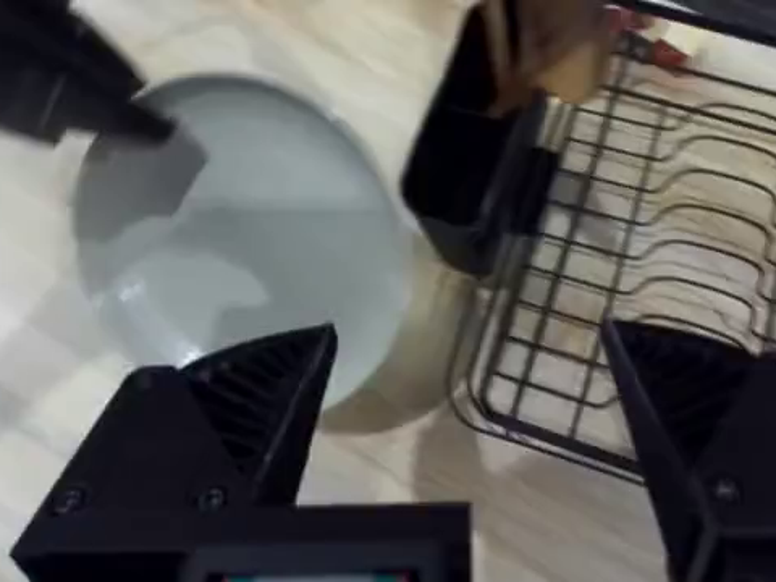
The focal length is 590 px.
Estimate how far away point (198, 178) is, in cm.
28.8
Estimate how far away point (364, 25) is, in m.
0.519
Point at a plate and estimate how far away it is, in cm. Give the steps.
Location: (244, 235)
Opposite edges: (76, 195), (410, 269)
Apparent size = √((410 − 76)² + (269 − 195)²) = 342 px
Actual size ≈ 16.1 cm
Distance = focal length × actual size ÷ apparent size = 590 × 16.1 ÷ 342 = 27.8 cm
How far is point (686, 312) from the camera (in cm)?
43.0
